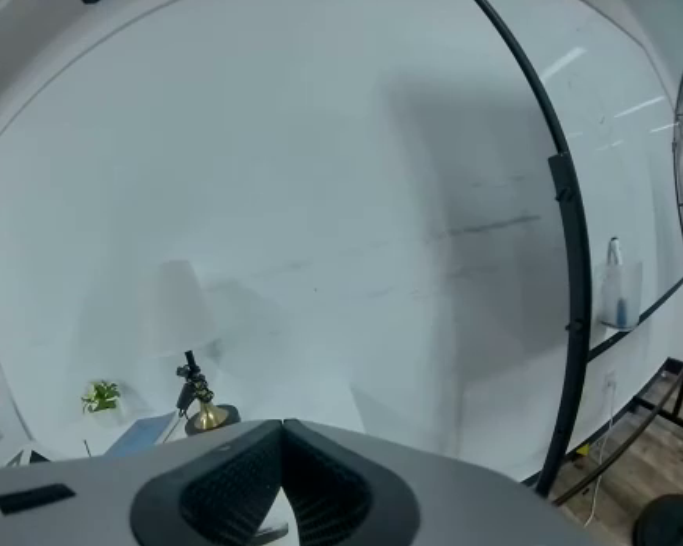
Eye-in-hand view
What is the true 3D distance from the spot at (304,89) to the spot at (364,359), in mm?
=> 696 millimetres
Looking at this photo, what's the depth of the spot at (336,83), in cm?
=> 54.7 centimetres
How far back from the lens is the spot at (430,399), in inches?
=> 23.7 inches
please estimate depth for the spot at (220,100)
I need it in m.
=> 0.503 metres
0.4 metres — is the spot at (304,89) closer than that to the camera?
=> no
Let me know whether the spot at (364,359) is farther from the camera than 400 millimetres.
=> yes
